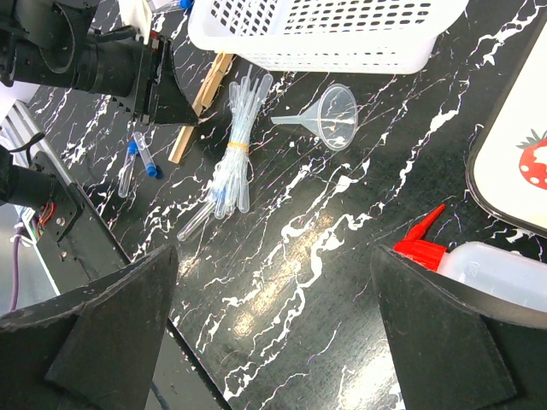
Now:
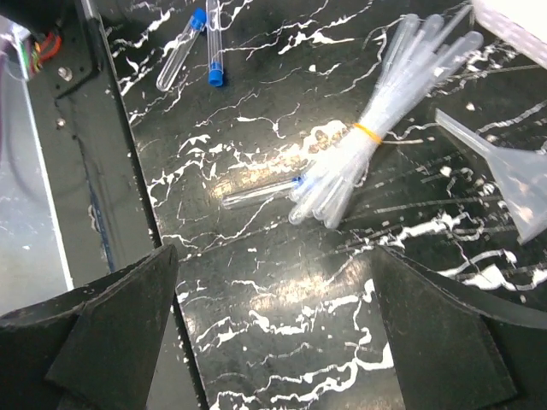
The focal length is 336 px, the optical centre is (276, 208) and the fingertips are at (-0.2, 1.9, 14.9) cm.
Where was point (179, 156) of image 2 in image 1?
[146, 229]
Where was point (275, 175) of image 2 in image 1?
[204, 204]
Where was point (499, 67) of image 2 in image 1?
[290, 83]
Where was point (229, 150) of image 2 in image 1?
[174, 207]
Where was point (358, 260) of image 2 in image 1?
[270, 221]
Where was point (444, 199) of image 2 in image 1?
[298, 158]
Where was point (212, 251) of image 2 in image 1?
[184, 275]
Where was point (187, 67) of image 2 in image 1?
[135, 176]
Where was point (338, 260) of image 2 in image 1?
[260, 228]
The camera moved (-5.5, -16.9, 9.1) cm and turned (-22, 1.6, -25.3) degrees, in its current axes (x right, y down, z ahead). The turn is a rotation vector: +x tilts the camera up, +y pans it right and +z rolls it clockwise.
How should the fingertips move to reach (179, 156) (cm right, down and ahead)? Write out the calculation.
Match in image 1: (146, 229)
Lens distortion: small
With the camera's turn undone = (146, 229) rotated by (22, -1.6, 25.3) degrees = (157, 32)
Shift in y = 32 - 156 = -124 px
Pixels from centre = 32 - 208 = -176 px
Depth = (focal length × move down - pixels from centre × move ahead) / shift = (336 × (-16.9) - (-176) × 9.1) / (-124) = (-5678.4 - (-1601.6)) / (-124) = -4076.8 / (-124) = 32.9 cm
Right of the camera = (x - centre x) × depth / focal length = (179 - 276) × 32.9 / 336 = -9.5 cm
Down from the camera = (y - centre y) × depth / focal length = (156 - 208) × 32.9 / 336 = -5.1 cm
Offset = (right, down, depth) - fingertips = (-9.5, -5.1, 32.9) - (-0.2, 1.9, 14.9) = (-9.3, -7.0, 18.0) cm
Between the fingers? no
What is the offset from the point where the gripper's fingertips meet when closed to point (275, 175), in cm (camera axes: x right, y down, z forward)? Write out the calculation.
Match in image 1: (204, 204)
Lens distortion: small
With the camera's turn undone = (204, 204) rotated by (22, -1.6, 25.3) degrees = (226, 34)
Shift in y = 34 - 175 = -141 px
Pixels from centre = 34 - 208 = -174 px
Depth = (focal length × move down - pixels from centre × move ahead) / shift = (336 × (-16.9) - (-174) × 9.1) / (-141) = (-5678.4 - (-1583.4)) / (-141) = -4095 / (-141) = 29.0 cm
Right of the camera = (x - centre x) × depth / focal length = (275 - 276) × 29.0 / 336 = -0.1 cm
Down from the camera = (y - centre y) × depth / focal length = (175 - 208) × 29.0 / 336 = -2.8 cm
Offset = (right, down, depth) - fingertips = (-0.1, -2.8, 29.0) - (-0.2, 1.9, 14.9) = (0.1, -4.7, 14.1) cm
Between the fingers? no
